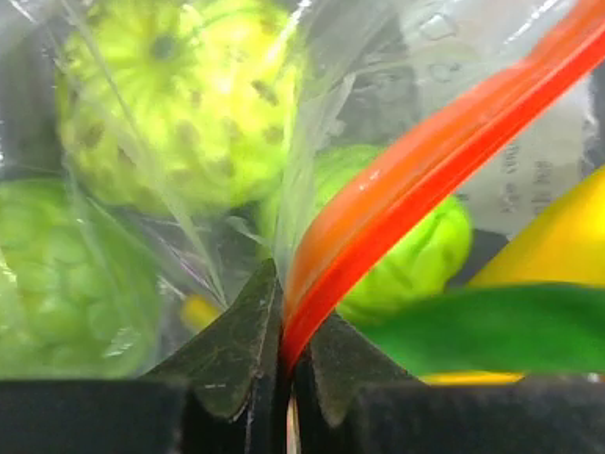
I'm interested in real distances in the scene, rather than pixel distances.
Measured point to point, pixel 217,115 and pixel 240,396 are eleven centimetres apart.
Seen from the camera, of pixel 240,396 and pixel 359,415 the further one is pixel 240,396.
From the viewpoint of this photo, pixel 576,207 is seventeen centimetres away.
